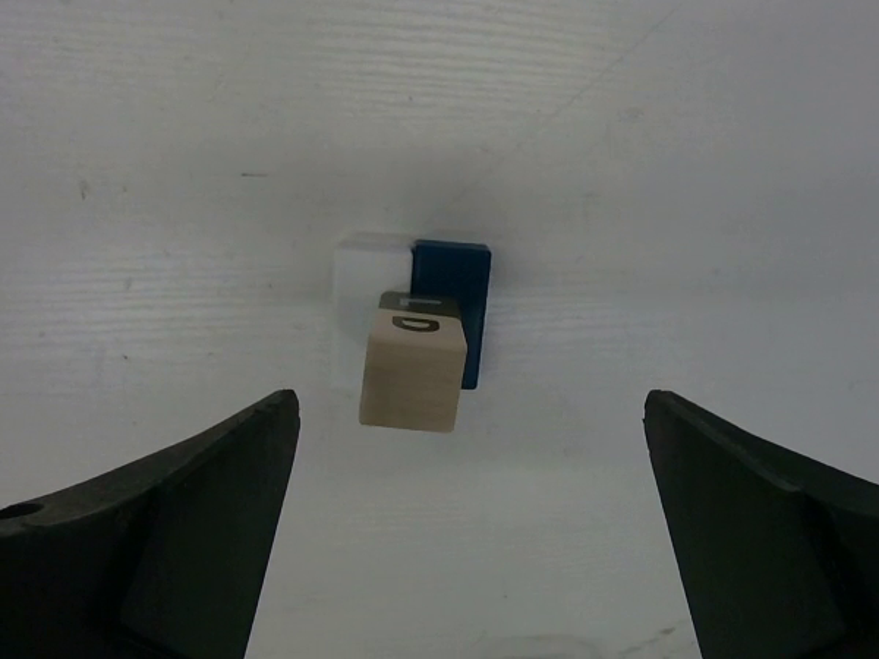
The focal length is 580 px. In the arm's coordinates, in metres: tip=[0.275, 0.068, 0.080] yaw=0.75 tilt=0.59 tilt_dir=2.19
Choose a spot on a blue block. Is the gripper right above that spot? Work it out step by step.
Blue block: pixel (454, 270)
Going straight down, the gripper lands at: (470, 364)
Gap right in the picture ≈ -0.001 m
Gap up in the picture ≈ 0.015 m
Picture right, in the arm's axes = (cos(yaw), sin(yaw)) = (cos(0.75), sin(0.75)) = (0.732, 0.682)
Picture up, in the arm's axes = (-sin(yaw), cos(yaw)) = (-0.682, 0.732)
Move = gap right * picture right + gap up * picture up = -0.001 * (0.732, 0.682) + 0.015 * (-0.682, 0.732) = (-0.011, 0.010) m
Goal = tip + move = (0.275, 0.068) + (-0.011, 0.010) = (0.264, 0.078) m
Length of the move = sqrt((-0.011)^2 + 0.010^2) = 0.015 m
Lined up (within 0.02 m)? 0.015 < 0.02, so yes
